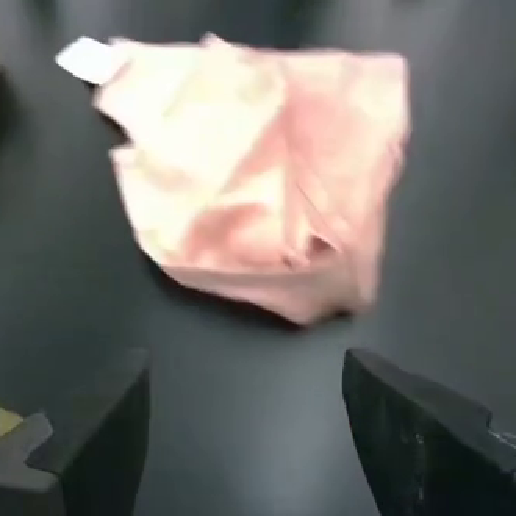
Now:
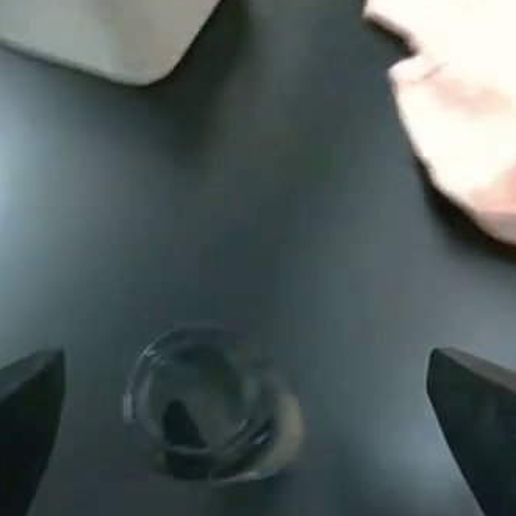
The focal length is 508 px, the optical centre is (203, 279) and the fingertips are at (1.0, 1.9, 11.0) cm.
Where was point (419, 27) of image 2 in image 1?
[131, 121]
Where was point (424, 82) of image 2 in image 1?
[136, 165]
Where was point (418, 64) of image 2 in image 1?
[131, 151]
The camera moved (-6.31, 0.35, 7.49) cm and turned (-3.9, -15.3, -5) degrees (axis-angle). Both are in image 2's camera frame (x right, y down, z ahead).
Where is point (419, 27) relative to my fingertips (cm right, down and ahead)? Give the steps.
Match in image 1: (131, 121)
Lens distortion: small
With the camera's turn undone = (131, 121) rotated by (3.9, 15.3, 5) degrees = (283, 82)
Disparity in x = 283 - 419 = -136 px
Pixels from centre = 283 - 203 = 80 px
Depth = (focal length * move right - pixels from centre * move ahead) / disparity = (508 * (-6.31) - 80 * 7.49) / (-136) = (-3205.48 - 599.2) / (-136) = -3804.68 / (-136) = 28.0 cm
Right of the camera ≈ 12.1 cm
Down from the camera ≈ -14.1 cm
Offset = (right, down, depth) - fingertips = (12.1, -14.1, 28.0) - (1.0, 1.9, 11.0) = (11.1, -16.0, 17.0) cm
Between the fingers? no
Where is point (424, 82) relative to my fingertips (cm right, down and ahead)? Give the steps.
Match in image 1: (136, 165)
Lens distortion: small
With the camera's turn undone = (136, 165) rotated by (3.9, 15.3, 5) degrees = (284, 128)
Disparity in x = 284 - 424 = -140 px
Pixels from centre = 284 - 203 = 81 px
Depth = (focal length * move right - pixels from centre * move ahead) / disparity = (508 * (-6.31) - 81 * 7.49) / (-140) = (-3205.48 - 606.69) / (-140) = -3812.17 / (-140) = 27.2 cm
Right of the camera ≈ 12.0 cm
Down from the camera ≈ -10.7 cm
Offset = (right, down, depth) - fingertips = (12.0, -10.7, 27.2) - (1.0, 1.9, 11.0) = (11.0, -12.6, 16.2) cm
Between the fingers? no
